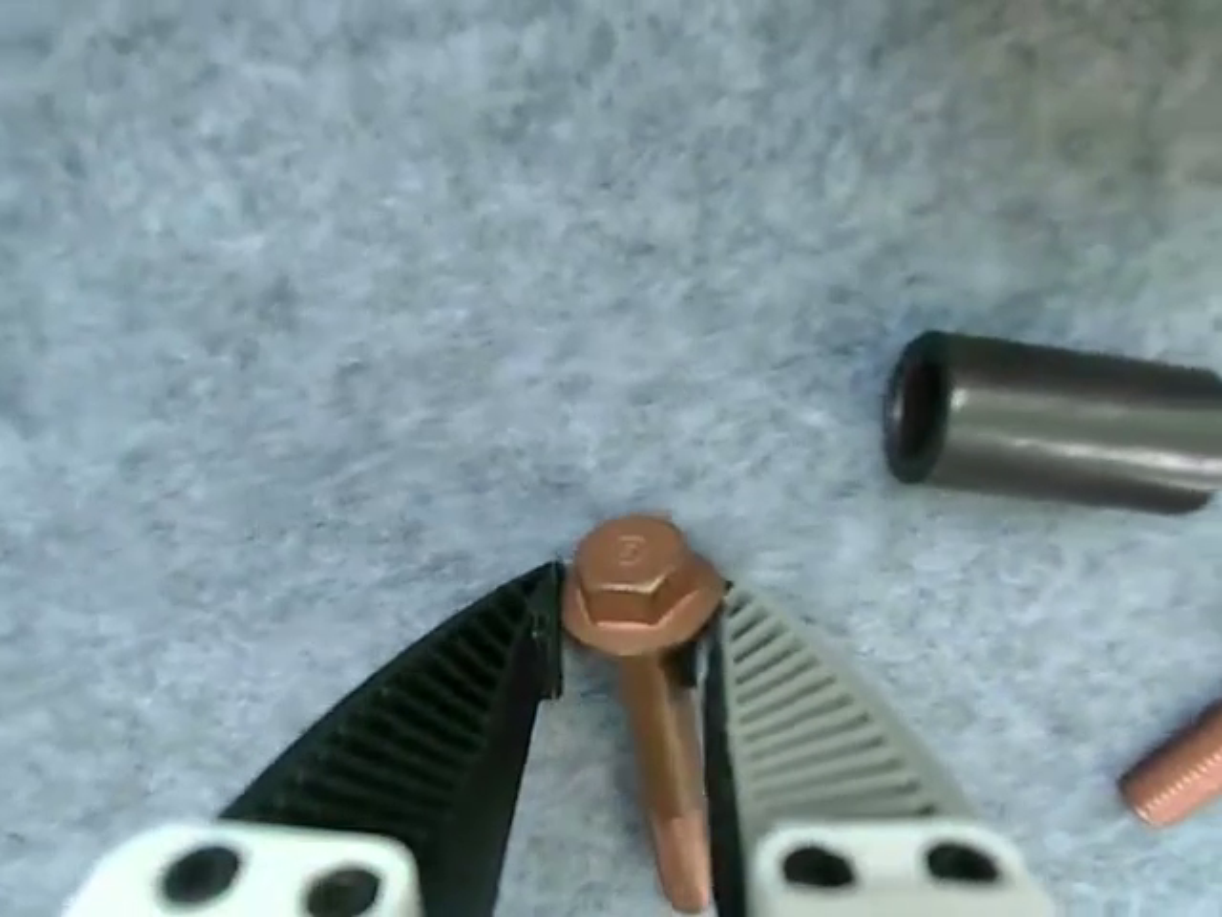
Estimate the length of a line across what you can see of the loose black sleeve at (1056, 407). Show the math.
Real size ≈ 1.9 cm
Edges: (1046, 497), (1064, 349)
Size in the image = √((1064 − 1046)² + (497 − 349)²) = 149 px
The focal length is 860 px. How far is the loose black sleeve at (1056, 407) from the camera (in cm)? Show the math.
Distance from the camera = focal length × real size ÷ size in the image = 860 × 1.9 ÷ 149 = 11.0 cm
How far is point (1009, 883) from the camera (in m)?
0.07
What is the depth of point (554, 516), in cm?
13.2
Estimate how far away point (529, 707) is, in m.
0.11
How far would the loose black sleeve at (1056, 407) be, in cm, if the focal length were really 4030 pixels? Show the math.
Distance from the camera = focal length × real size ÷ size in the image = 4030 × 1.9 ÷ 149 = 51.4 cm
